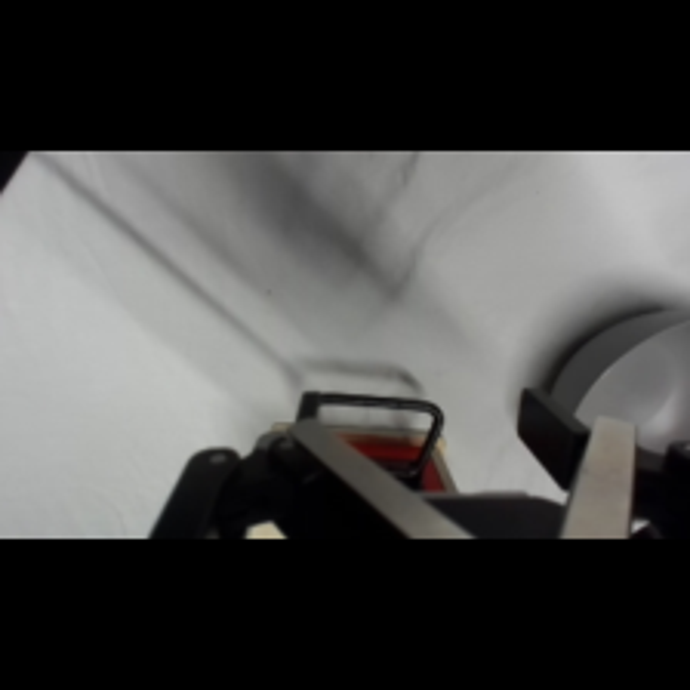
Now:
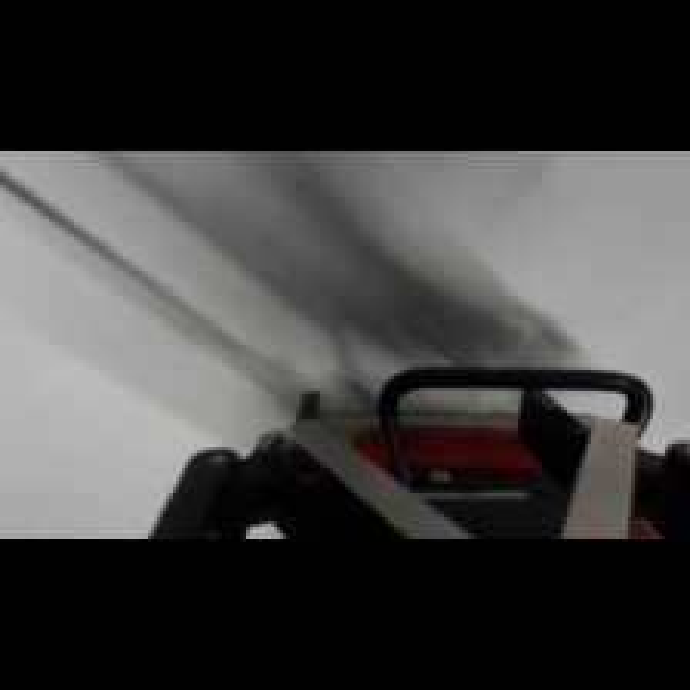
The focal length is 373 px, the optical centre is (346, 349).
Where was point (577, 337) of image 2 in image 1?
[422, 381]
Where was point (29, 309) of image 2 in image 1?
[102, 344]
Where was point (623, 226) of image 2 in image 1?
[439, 324]
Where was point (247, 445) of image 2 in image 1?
[224, 438]
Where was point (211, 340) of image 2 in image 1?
[209, 370]
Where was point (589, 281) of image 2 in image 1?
[425, 351]
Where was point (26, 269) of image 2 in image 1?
[106, 322]
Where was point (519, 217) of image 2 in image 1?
[385, 315]
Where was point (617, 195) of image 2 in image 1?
[434, 309]
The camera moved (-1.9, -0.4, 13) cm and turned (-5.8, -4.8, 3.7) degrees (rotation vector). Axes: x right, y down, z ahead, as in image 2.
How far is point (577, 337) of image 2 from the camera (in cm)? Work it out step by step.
In image 1: (422, 381)
Lens distortion: small
Corrected for the turn = (422, 381) rotated by (5.8, 4.8, -3.7) degrees = (456, 337)
Parallax in x = 456 - 577 = -121 px
Pixels from centre = 456 - 346 = 110 px
Depth = (focal length · move right - pixels from centre · move ahead) / parallax = (373 · (-1.9) - 110 · 13) / (-121) = (-708.7 - 1430) / (-121) = -2138.7 / (-121) = 17.7 cm
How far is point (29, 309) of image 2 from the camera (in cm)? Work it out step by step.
In image 1: (102, 344)
Lens distortion: small
Corrected for the turn = (102, 344) rotated by (5.8, 4.8, -3.7) degrees = (142, 321)
Parallax in x = 142 - 29 = 113 px
Pixels from centre = 142 - 346 = -204 px
Depth = (focal length · move right - pixels from centre · move ahead) / parallax = (373 · (-1.9) - (-204) · 13) / 113 = (-708.7 - (-2652)) / 113 = 1943.3 / 113 = 17.2 cm
